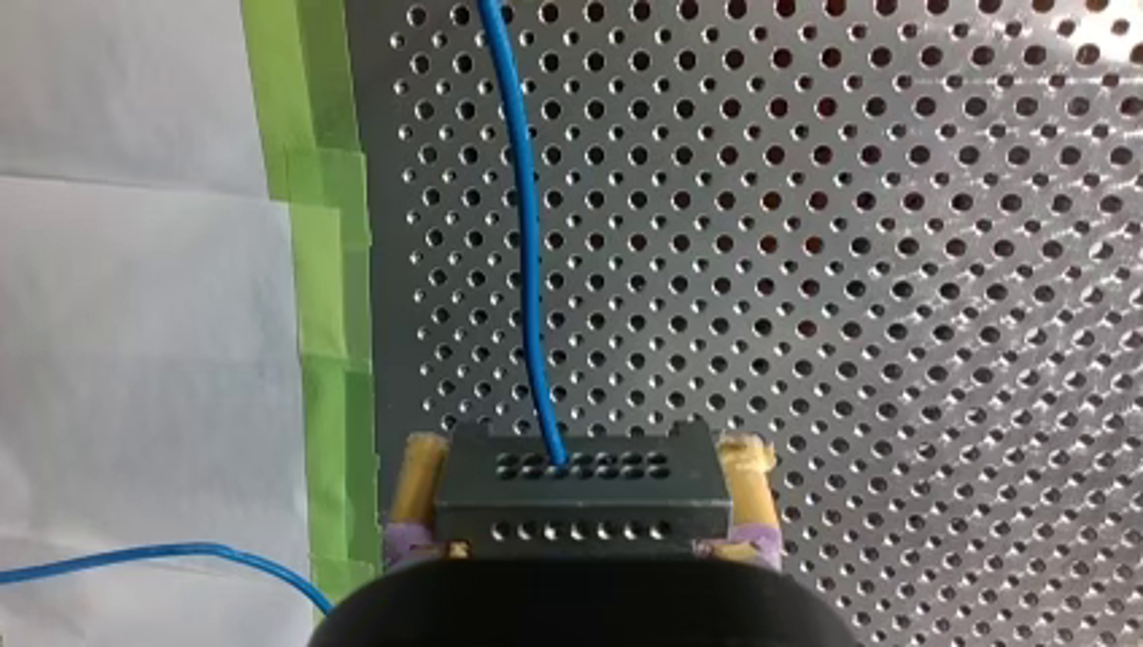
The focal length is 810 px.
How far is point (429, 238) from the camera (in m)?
0.402
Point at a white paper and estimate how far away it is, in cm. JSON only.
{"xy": [138, 270], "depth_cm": 44.0}
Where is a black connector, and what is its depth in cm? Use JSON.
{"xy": [586, 491], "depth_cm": 11.3}
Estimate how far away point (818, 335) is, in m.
0.385
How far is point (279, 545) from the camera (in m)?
0.482
